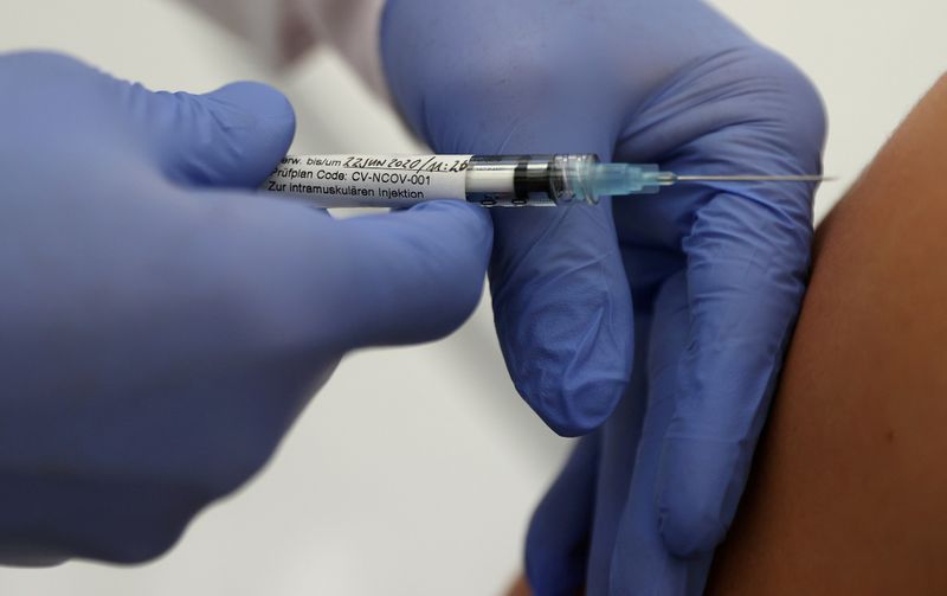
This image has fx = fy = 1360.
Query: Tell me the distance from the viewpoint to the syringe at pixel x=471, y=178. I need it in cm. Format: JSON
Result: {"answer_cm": 20.7}
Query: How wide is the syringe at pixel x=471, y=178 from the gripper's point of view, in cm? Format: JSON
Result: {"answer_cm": 0.6}
